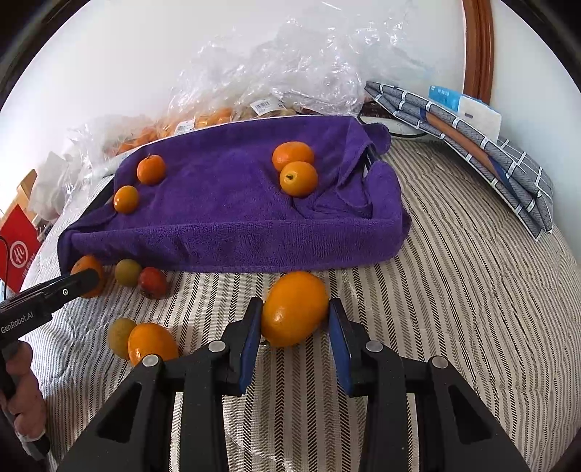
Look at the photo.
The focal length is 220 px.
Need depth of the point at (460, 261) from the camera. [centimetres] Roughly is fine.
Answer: 14 centimetres
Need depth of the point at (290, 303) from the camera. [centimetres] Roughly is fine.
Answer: 10 centimetres
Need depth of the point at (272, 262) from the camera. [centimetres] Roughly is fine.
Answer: 14 centimetres
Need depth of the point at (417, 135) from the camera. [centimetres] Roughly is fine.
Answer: 24 centimetres
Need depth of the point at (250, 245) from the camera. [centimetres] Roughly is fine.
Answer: 13 centimetres
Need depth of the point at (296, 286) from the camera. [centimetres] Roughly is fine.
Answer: 11 centimetres
